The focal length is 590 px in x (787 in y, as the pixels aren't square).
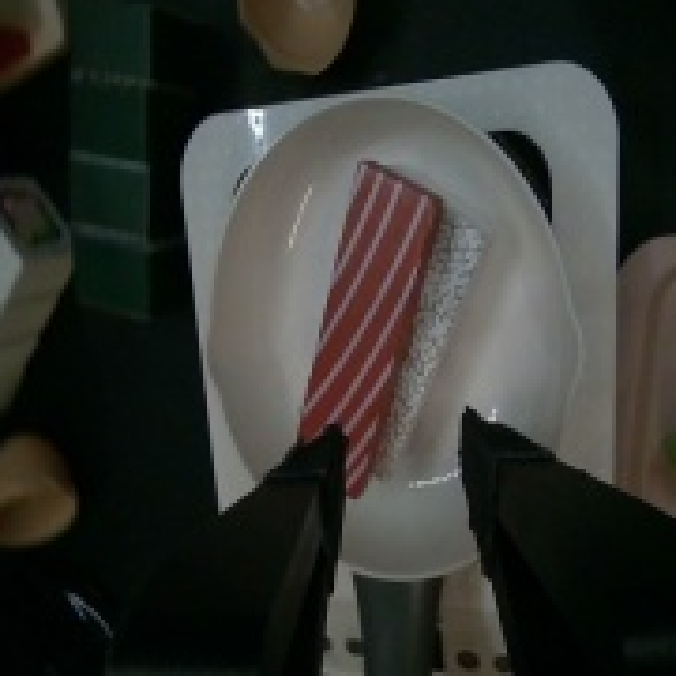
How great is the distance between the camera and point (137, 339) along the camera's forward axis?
271 mm

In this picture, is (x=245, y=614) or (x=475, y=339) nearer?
(x=245, y=614)

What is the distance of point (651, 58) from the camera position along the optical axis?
0.618 ft

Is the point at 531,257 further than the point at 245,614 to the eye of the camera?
Yes

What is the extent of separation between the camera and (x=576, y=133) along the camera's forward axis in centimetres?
18.1

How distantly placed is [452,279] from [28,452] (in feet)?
0.691

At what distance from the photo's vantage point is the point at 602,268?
0.600 feet

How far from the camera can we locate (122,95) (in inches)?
8.79

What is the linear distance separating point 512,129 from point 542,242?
0.112 ft

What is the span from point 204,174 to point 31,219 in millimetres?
88

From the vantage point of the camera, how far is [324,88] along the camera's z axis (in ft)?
0.730

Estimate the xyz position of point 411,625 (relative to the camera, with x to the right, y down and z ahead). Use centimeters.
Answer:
(2.5, 7.4, 19.8)

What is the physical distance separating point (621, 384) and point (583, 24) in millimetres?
93

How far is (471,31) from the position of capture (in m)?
0.204

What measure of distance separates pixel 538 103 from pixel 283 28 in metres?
0.093

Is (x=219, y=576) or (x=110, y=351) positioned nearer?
(x=219, y=576)

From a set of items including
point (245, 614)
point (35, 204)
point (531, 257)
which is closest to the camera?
point (245, 614)

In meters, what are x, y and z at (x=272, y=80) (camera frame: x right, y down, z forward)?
(-0.025, -0.074, 0.231)

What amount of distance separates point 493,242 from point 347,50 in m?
0.080

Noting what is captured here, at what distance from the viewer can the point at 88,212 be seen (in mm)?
235

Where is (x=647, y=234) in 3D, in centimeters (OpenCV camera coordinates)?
(10.7, -2.7, 19.7)

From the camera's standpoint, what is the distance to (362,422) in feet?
0.615

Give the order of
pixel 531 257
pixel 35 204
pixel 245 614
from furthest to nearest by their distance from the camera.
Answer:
pixel 35 204 → pixel 531 257 → pixel 245 614
